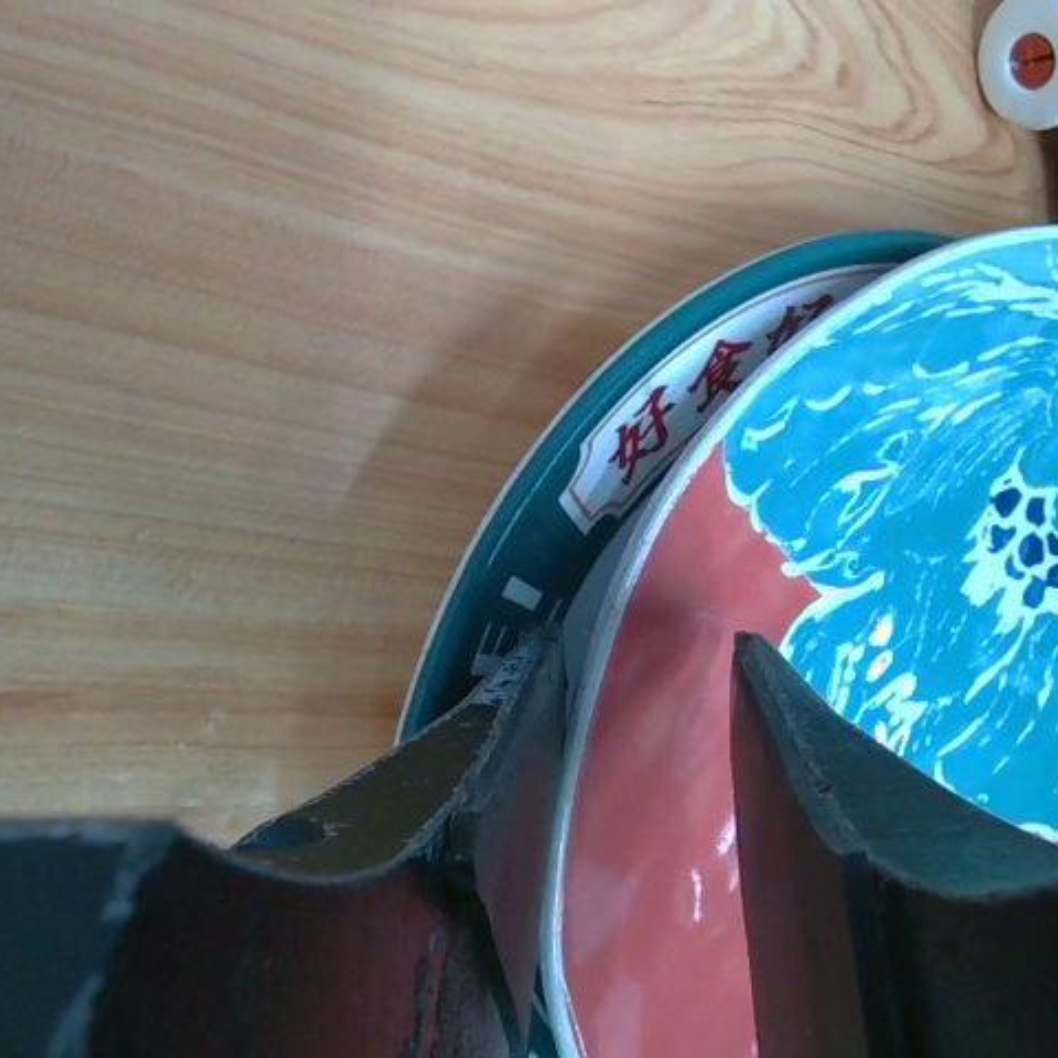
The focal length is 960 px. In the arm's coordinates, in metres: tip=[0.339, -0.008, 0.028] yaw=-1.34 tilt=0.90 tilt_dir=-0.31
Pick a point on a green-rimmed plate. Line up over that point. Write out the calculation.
Green-rimmed plate: at (616, 435)
Where the gripper would land: (647, 649)
Gap right in the picture ≈ -0.010 m
Gap up in the picture ≈ 0.033 m
Picture right, in the arm's axes = (cos(yaw), sin(yaw)) = (cos(-1.34), sin(-1.34)) = (0.229, -0.973)
Picture up, in the arm's axes = (-sin(yaw), cos(yaw)) = (0.973, 0.229)
Move = gap right × picture right + gap up × picture up = -0.010 × (0.229, -0.973) + 0.033 × (0.973, 0.229) = (0.030, 0.017) m
New position = tip + move = (0.339, -0.008) + (0.030, 0.017) = (0.369, 0.009) m
Length of the move = √(0.030² + 0.017²) = 0.034 m
Lined up already (within 0.02 m)? 0.034 ≥ 0.02, so no
